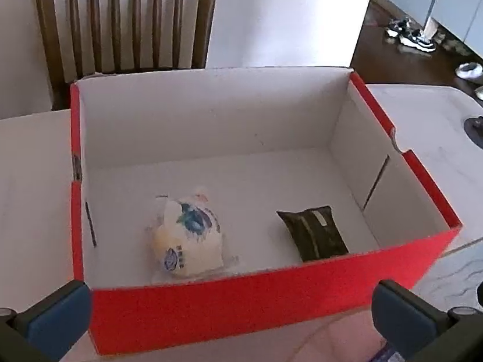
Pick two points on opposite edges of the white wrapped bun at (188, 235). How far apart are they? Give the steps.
True size ~ 5.7 cm
Endpoints: (152, 239), (222, 232)
Apparent size = sqrt((222 - 152)**2 + (239 - 232)**2) = 70 px
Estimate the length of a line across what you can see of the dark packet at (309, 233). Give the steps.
True size ~ 4.1 cm
Endpoints: (292, 241), (335, 223)
Apparent size = sqrt((335 - 292)**2 + (241 - 223)**2) = 47 px
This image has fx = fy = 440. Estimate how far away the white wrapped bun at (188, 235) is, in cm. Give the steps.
Distance from the camera = focal length * true size / apparent size = 440 * 5.7 / 70 = 35.8 cm
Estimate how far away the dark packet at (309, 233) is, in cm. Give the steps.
Distance from the camera = focal length * true size / apparent size = 440 * 4.1 / 47 = 38.4 cm
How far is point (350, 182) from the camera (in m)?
0.456
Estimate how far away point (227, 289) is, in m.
0.257
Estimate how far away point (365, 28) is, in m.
2.551
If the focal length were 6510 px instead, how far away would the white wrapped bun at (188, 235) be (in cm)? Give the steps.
Distance from the camera = focal length * true size / apparent size = 6510 * 5.7 / 70 = 530.1 cm
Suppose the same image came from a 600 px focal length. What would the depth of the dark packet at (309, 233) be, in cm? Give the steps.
Distance from the camera = focal length * true size / apparent size = 600 * 4.1 / 47 = 52.3 cm
